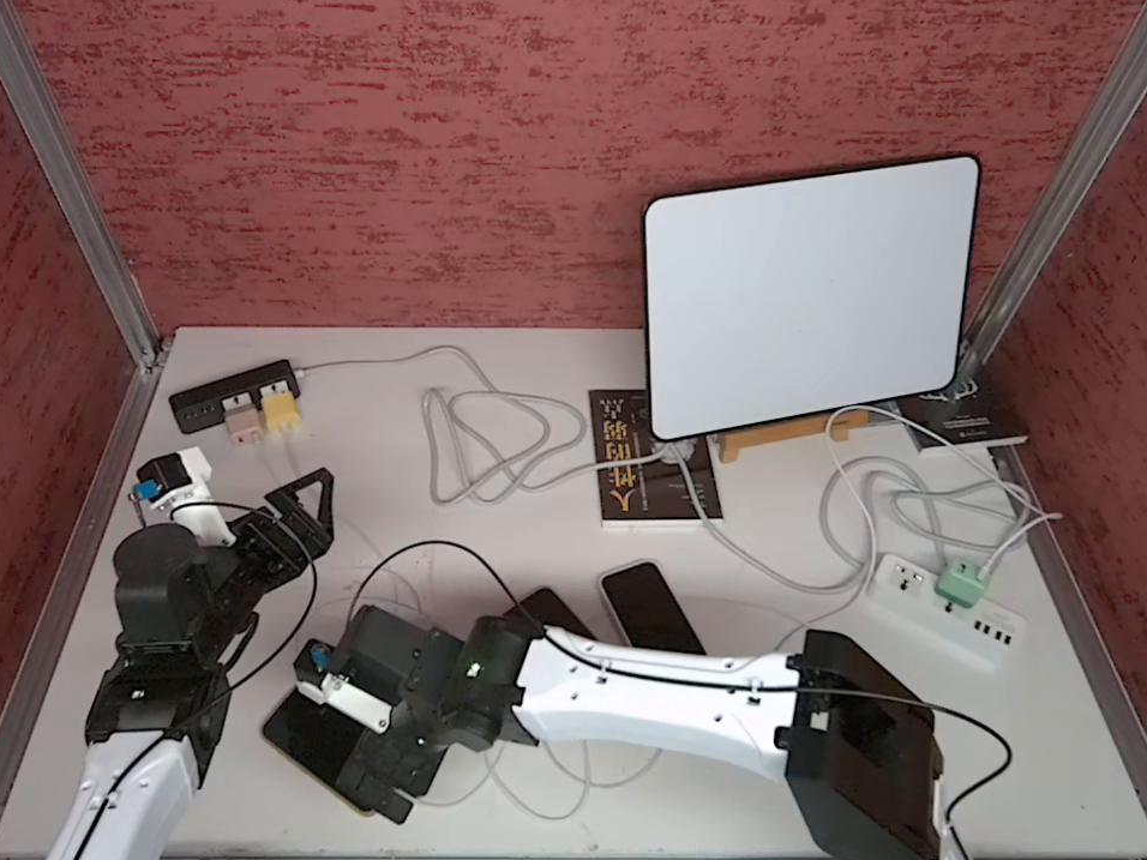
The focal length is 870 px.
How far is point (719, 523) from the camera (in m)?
1.038
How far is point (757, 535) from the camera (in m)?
1.042
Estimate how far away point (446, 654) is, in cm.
64.2
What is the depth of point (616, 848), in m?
0.816
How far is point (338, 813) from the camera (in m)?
0.837
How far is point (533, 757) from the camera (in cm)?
87.1
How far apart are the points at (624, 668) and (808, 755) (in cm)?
12.3
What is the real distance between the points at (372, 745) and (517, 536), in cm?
39.3
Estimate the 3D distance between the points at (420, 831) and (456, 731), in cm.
30.9
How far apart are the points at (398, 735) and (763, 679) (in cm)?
32.9
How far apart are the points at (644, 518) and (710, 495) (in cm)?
9.1
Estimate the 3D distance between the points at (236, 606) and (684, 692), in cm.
36.4
